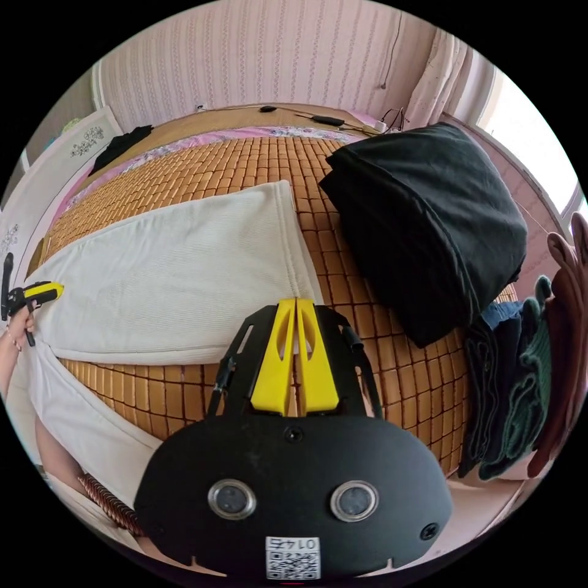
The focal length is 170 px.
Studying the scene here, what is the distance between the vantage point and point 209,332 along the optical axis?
15.9 cm

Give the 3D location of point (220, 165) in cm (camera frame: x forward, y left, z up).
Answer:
(30.9, 17.8, 31.9)

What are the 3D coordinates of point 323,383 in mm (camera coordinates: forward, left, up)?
(65, -11, -34)

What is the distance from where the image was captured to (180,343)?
153 millimetres

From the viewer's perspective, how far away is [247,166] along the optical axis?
1.007ft

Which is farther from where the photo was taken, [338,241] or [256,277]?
[338,241]

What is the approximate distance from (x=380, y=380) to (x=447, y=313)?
101 millimetres

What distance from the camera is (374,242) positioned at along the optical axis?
172 millimetres

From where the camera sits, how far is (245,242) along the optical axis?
199 mm

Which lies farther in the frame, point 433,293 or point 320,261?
point 320,261

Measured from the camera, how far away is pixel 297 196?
0.888ft

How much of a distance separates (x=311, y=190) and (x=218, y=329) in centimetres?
28.1

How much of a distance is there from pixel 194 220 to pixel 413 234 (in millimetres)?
278

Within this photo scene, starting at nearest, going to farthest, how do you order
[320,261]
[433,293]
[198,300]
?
1. [433,293]
2. [198,300]
3. [320,261]

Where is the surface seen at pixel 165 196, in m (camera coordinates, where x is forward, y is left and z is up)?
(0.264, 0.278, 0.221)

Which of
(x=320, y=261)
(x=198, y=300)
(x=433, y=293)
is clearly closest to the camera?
(x=433, y=293)

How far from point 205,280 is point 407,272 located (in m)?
0.215

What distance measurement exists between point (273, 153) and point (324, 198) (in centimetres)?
22.8

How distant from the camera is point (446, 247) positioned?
110 millimetres

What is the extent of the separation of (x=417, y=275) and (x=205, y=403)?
0.812ft

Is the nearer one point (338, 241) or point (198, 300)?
point (198, 300)

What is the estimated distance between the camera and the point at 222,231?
0.202 metres

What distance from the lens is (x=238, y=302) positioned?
0.555 ft
